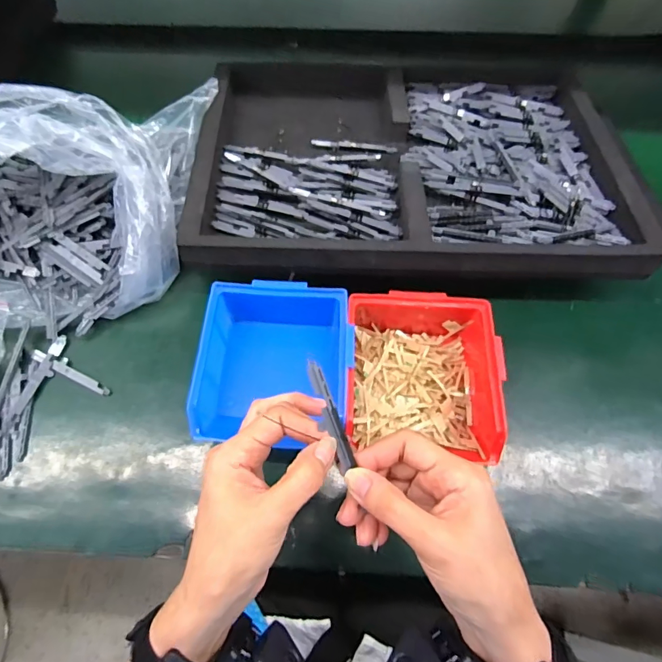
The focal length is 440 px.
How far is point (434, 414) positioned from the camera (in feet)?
1.24

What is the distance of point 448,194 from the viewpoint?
44.7 centimetres

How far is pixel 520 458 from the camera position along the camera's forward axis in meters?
0.40

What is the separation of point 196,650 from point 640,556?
0.35 m

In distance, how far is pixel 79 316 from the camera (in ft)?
1.36

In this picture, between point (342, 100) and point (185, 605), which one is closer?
point (185, 605)

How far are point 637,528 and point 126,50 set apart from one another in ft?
3.26

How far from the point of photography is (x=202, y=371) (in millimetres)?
352

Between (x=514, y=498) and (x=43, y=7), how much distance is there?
926 mm

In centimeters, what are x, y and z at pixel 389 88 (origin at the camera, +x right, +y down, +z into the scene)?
(6.5, -28.1, 50.6)

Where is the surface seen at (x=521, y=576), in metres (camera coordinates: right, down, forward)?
(0.099, 0.129, 0.245)

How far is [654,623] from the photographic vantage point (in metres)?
1.00

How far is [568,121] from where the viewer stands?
1.679ft

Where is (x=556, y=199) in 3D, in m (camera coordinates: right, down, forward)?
(0.217, -0.130, 0.445)

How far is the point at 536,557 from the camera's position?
0.37 metres

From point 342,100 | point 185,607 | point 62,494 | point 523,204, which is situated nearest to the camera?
point 185,607

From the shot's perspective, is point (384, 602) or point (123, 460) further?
point (384, 602)

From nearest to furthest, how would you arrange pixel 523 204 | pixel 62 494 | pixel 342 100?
pixel 62 494
pixel 523 204
pixel 342 100

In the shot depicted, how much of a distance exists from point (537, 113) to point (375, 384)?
1.264ft

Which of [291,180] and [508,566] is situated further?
[291,180]

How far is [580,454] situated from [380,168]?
1.078ft

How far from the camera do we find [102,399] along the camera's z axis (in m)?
0.39

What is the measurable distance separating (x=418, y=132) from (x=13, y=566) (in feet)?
3.86
